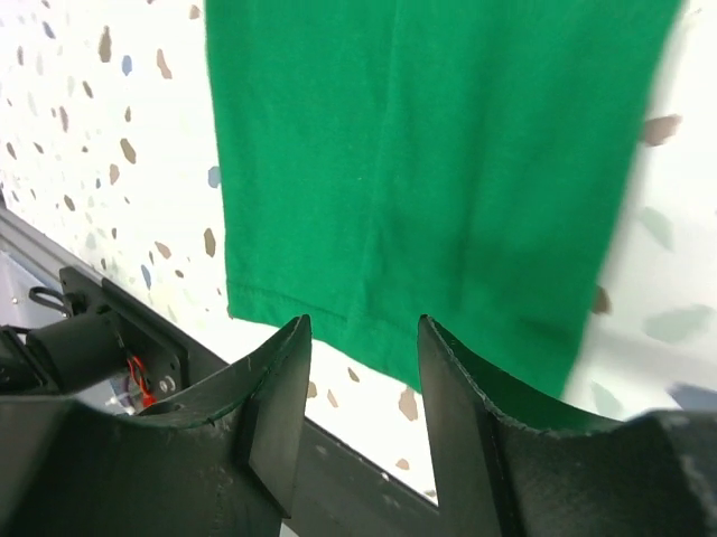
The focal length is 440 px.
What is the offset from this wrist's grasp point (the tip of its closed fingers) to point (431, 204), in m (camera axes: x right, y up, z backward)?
(0.027, 0.046, -0.026)

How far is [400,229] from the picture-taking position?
18.7 centimetres

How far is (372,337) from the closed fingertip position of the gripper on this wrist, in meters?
0.057

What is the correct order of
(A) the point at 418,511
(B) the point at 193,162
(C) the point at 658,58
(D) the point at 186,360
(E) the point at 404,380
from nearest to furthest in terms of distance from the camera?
1. (C) the point at 658,58
2. (E) the point at 404,380
3. (A) the point at 418,511
4. (B) the point at 193,162
5. (D) the point at 186,360

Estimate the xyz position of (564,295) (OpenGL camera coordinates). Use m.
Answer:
(0.071, -0.007, -0.158)

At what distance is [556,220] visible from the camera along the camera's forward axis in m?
0.152

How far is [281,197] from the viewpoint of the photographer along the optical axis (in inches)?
8.92

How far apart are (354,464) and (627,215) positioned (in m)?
0.203

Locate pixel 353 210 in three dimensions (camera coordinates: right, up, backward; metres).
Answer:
(-0.006, 0.030, -0.203)

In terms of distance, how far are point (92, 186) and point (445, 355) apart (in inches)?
14.35

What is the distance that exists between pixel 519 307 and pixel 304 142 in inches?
4.81

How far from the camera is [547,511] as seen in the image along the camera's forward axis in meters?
0.053

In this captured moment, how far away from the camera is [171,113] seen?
26.6 cm

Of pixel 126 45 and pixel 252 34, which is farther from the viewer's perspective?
pixel 126 45

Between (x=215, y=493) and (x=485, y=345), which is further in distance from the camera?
(x=485, y=345)

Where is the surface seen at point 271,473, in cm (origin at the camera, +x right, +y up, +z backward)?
(-2.0, -4.1, -9.1)

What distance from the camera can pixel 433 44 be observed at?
0.518 feet

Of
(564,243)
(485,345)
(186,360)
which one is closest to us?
(564,243)

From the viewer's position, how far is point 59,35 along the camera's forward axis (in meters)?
0.315

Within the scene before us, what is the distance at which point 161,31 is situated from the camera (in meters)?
0.248

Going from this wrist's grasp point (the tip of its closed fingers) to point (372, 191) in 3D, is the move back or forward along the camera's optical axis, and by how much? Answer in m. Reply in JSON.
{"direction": "forward", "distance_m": 0.043}

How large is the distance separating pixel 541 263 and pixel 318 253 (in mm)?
109

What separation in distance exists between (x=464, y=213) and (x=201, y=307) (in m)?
0.220

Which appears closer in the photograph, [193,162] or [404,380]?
[404,380]

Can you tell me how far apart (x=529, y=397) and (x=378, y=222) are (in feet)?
0.402

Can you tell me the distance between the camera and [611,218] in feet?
0.470

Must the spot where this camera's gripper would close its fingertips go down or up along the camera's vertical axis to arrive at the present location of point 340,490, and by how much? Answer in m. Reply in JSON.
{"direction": "down", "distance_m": 0.119}
